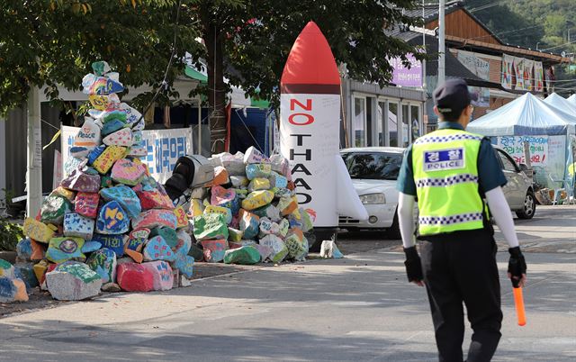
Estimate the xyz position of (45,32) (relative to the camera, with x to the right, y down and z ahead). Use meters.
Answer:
(-2.74, -1.67, 12.14)

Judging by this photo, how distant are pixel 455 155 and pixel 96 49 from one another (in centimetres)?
835

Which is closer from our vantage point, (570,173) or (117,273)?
(117,273)

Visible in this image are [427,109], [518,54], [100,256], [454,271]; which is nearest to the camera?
[454,271]

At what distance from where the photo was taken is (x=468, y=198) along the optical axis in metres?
5.78

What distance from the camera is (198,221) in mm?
14555

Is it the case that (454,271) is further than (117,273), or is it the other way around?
(117,273)

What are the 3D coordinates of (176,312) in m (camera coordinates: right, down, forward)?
(-1.06, 1.26, 10.30)

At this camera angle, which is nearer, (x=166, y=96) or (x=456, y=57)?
(x=166, y=96)

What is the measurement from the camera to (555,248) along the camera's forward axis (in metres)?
16.8

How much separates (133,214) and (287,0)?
7.40 m

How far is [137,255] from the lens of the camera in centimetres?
1198

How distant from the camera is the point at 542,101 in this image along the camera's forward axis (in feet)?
110

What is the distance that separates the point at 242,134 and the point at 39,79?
518 inches

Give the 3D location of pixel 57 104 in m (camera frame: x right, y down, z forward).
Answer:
(-3.38, -1.13, 15.73)

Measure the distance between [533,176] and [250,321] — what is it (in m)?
20.3

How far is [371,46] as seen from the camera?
723 inches

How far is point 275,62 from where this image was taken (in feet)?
60.8

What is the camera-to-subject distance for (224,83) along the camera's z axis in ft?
63.6

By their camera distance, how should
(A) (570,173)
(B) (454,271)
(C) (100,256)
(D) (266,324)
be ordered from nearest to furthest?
1. (B) (454,271)
2. (D) (266,324)
3. (C) (100,256)
4. (A) (570,173)

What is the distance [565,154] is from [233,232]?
63.5 feet

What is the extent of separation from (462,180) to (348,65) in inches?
490

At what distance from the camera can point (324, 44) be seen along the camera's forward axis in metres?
16.5
